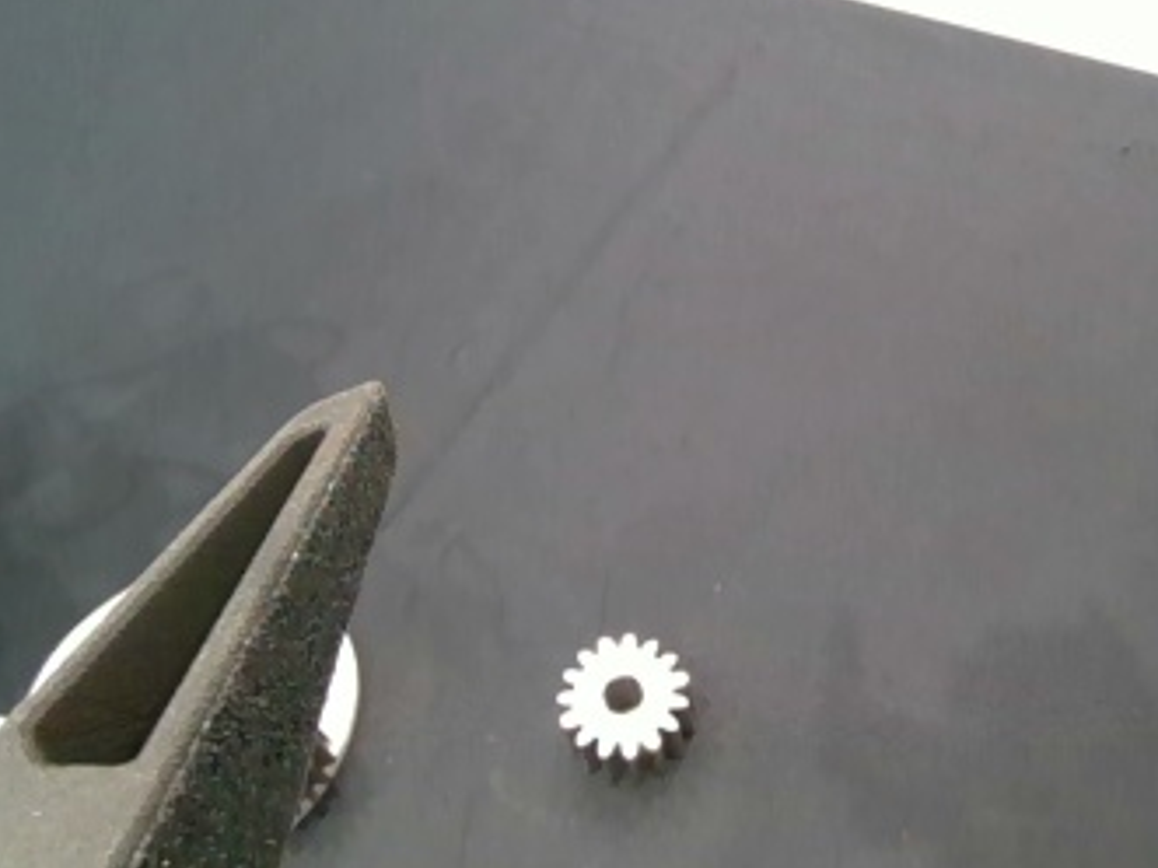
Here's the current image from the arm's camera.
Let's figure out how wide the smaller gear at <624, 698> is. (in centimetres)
About 4.9 centimetres
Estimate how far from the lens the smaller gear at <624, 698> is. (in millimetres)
About 457 millimetres
